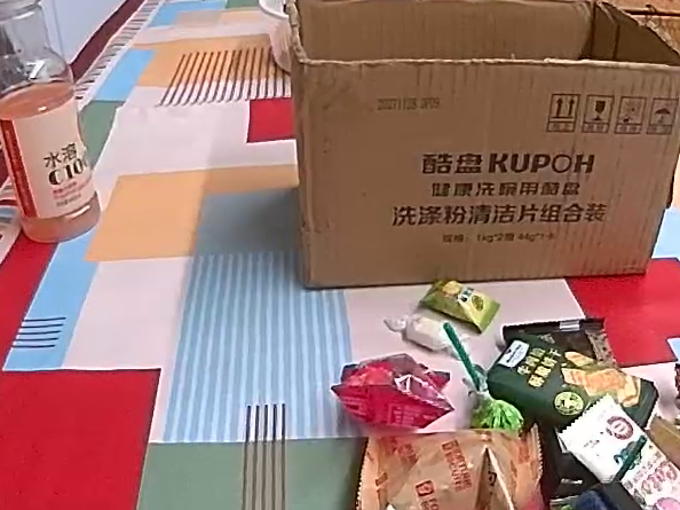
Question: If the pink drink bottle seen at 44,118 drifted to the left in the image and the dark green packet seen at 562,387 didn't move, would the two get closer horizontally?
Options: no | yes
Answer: no

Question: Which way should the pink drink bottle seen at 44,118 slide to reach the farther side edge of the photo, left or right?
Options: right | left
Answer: right

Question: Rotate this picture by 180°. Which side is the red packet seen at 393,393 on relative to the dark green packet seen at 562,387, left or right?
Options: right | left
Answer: right

